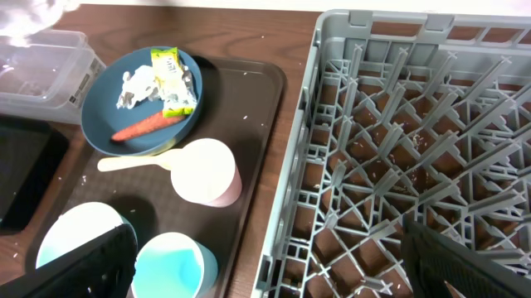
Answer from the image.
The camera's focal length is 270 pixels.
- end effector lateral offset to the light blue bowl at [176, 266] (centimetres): 11 left
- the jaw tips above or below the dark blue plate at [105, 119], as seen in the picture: below
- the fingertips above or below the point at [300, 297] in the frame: above
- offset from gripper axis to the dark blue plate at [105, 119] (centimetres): 26 left, 7 down
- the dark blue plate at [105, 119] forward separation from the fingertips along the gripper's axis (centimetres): 35
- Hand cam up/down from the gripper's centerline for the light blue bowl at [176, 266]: down
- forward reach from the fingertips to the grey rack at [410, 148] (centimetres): 25
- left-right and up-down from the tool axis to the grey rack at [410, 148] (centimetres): 19 right, 8 down
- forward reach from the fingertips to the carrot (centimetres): 32
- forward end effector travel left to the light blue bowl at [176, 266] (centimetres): 17
